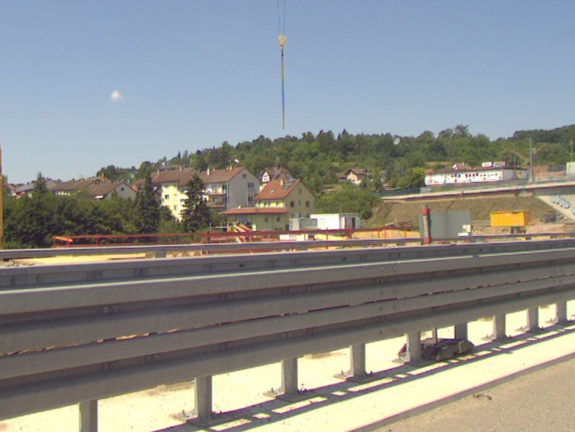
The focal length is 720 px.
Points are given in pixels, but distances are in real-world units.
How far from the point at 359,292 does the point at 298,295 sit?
80 cm

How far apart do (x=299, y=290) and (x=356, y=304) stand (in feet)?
2.19

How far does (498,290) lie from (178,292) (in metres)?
4.63

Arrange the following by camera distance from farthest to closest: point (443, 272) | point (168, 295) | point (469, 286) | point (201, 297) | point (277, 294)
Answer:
point (469, 286)
point (443, 272)
point (277, 294)
point (201, 297)
point (168, 295)

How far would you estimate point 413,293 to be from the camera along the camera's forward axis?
6729 millimetres

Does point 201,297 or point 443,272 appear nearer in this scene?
point 201,297

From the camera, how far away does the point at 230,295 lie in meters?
4.91

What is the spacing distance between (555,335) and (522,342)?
0.74m

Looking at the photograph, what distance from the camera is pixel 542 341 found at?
8745mm

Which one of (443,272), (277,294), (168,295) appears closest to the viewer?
(168,295)

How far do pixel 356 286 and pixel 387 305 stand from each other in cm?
51

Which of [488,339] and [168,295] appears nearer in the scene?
[168,295]

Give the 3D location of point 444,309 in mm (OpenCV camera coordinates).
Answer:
(1431, 853, 7264)

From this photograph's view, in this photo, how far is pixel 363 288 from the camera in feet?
19.9

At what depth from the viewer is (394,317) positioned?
6.58m

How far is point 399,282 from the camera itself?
21.5ft

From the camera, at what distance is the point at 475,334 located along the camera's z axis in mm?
9055

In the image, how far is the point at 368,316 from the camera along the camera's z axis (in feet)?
20.6

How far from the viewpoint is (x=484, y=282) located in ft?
25.9

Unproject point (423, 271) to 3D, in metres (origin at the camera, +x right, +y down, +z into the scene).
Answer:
(1.22, 0.50, 7.06)

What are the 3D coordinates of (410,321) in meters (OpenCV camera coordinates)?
(1.04, 0.89, 6.68)

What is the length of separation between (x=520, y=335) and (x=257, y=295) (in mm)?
4886
